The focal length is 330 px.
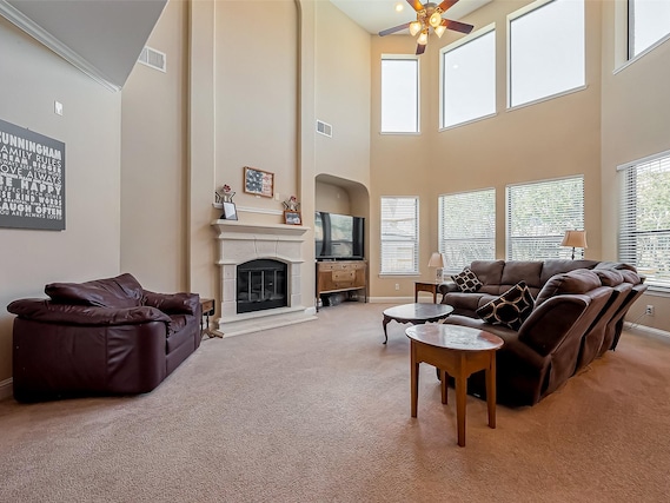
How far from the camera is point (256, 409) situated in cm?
237

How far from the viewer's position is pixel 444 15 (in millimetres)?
6763

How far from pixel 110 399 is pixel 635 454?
3447 mm

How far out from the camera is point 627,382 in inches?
107

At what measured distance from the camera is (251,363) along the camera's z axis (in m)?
3.35

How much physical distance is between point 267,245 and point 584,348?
4.15 metres

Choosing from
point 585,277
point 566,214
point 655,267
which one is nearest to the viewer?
point 585,277

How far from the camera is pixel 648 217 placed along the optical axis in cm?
423

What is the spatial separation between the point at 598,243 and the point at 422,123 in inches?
161

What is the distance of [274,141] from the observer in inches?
214

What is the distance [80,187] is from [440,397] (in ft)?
12.5

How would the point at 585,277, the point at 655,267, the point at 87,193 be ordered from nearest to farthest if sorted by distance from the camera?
the point at 585,277
the point at 87,193
the point at 655,267

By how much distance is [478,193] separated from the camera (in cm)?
642

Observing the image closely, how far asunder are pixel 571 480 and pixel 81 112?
15.5ft

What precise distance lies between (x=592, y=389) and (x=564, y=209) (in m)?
3.74

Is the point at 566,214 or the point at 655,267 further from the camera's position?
the point at 566,214

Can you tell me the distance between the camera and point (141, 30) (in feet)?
9.09

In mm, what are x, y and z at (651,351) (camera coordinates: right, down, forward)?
(3540, 1117, 3526)

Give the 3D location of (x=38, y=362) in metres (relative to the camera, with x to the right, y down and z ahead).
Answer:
(-2.15, 0.81, 2.49)

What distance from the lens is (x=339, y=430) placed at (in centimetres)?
205

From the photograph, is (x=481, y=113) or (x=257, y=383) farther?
(x=481, y=113)

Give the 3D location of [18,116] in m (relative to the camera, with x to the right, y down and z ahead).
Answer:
(-2.51, -1.08, 2.73)

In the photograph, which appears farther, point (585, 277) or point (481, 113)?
point (481, 113)
